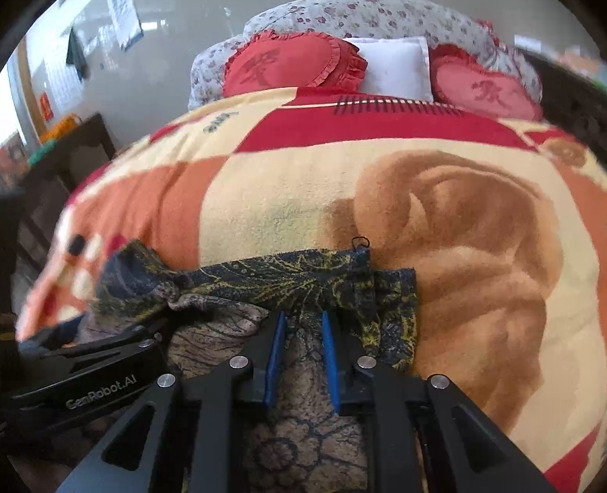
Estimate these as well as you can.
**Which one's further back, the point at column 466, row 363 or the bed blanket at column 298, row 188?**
the bed blanket at column 298, row 188

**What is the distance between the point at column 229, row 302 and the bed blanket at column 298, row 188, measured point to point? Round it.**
roughly 8 centimeters

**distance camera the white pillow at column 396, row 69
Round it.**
roughly 44 centimeters

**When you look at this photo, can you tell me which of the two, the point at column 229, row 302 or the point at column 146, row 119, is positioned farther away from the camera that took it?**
the point at column 146, row 119

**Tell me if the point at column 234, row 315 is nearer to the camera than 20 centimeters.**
yes

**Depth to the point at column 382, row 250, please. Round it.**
roughly 11 centimeters

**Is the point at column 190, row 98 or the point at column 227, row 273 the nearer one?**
the point at column 227, row 273

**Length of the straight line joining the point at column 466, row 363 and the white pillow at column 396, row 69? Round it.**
roughly 63 centimeters

